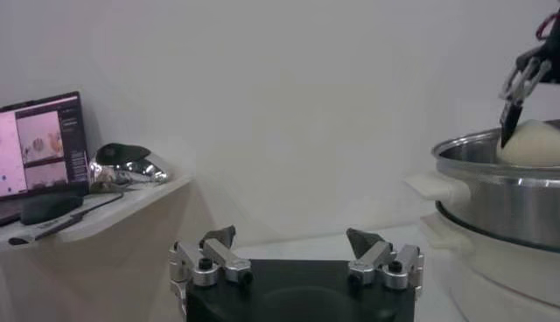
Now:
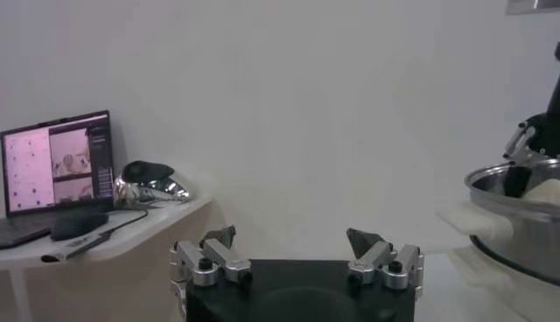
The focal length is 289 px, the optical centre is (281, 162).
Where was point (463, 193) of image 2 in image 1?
[436, 166]
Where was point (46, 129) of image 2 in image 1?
[12, 113]
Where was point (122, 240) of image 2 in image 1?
[95, 220]
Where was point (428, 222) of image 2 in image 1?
[403, 195]
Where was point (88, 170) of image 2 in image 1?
[61, 154]
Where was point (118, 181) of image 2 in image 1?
[92, 165]
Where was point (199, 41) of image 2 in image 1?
[171, 17]
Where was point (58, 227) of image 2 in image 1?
[27, 211]
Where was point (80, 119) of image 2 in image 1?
[48, 101]
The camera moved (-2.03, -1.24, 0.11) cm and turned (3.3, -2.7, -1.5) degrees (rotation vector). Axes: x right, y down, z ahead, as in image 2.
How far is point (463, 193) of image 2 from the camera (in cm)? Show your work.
In image 1: (436, 166)
Lens distortion: small
Corrected for the turn = (436, 166) rotated by (-3.3, 2.7, 1.5) degrees = (454, 187)
Shift in x = 454 - 463 = -9 px, too small to triangulate
Depth ≈ 63.8 cm
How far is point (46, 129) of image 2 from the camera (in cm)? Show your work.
In image 1: (12, 113)
Lens distortion: small
Corrected for the turn = (12, 113) rotated by (-3.3, 2.7, 1.5) degrees = (40, 125)
Shift in x = 40 - 46 = -6 px, too small to triangulate
Depth ≈ 80.3 cm
